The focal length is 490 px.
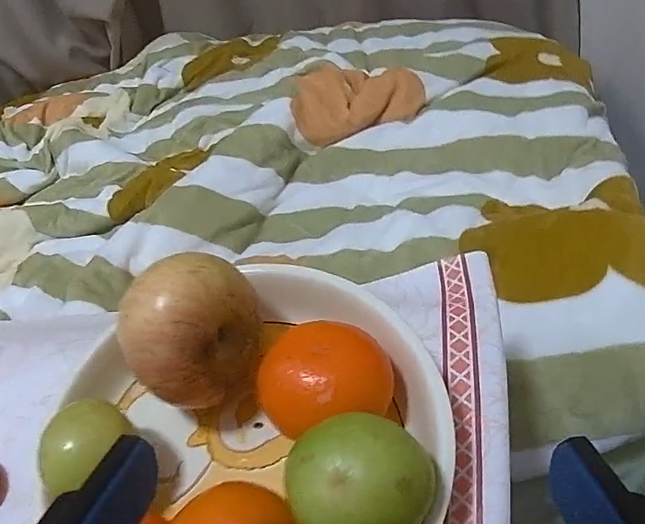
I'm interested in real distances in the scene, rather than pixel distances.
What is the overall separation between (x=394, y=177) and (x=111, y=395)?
49.6cm

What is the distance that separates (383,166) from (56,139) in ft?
2.244

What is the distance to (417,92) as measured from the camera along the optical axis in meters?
0.748

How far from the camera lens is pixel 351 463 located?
144mm

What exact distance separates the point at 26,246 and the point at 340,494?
0.782 m

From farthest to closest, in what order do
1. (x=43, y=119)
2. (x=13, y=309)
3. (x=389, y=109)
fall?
1. (x=43, y=119)
2. (x=389, y=109)
3. (x=13, y=309)

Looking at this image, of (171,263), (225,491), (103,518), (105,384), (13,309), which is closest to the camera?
(103,518)

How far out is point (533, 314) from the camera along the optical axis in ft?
1.175

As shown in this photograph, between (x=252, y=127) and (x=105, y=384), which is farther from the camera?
(x=252, y=127)

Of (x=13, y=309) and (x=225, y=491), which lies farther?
(x=13, y=309)

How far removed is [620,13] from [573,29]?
260 millimetres

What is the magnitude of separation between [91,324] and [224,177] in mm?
357

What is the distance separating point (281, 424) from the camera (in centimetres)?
19.5

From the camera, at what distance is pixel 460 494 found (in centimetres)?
18.2

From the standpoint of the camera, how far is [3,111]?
3.419 ft

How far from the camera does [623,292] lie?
0.330m

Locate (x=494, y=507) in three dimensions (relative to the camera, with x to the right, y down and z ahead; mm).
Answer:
(70, 100, 172)

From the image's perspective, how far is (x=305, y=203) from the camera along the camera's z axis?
0.655m

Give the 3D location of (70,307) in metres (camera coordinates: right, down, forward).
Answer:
(-0.309, 0.049, 0.537)

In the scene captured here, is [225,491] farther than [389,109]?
No

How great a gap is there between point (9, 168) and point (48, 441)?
3.092 ft

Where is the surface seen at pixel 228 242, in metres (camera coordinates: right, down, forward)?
(-0.119, -0.026, 0.606)

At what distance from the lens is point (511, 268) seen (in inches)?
15.52
